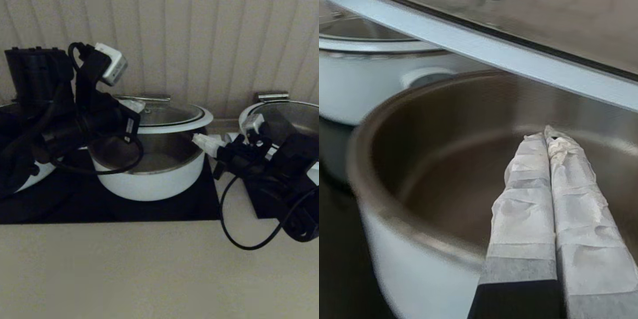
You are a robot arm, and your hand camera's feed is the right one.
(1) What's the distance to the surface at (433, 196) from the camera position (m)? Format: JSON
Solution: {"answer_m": 0.350}
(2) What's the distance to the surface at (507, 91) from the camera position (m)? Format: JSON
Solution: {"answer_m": 0.415}
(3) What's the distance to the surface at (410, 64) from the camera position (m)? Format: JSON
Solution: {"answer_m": 0.480}
